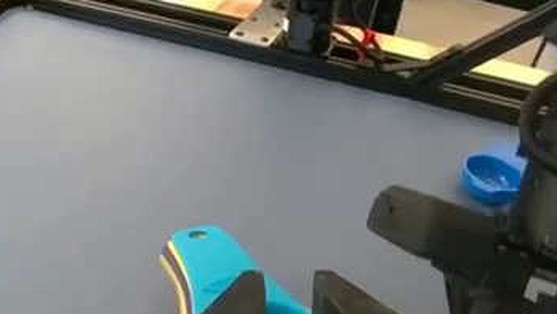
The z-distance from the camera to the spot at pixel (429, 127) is 0.545 m.
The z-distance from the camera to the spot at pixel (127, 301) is 0.309 m.
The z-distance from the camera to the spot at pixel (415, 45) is 0.698 m.
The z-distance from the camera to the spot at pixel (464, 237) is 0.238 m.
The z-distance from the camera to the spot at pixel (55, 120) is 0.458 m.
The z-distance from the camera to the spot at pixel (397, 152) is 0.496 m.
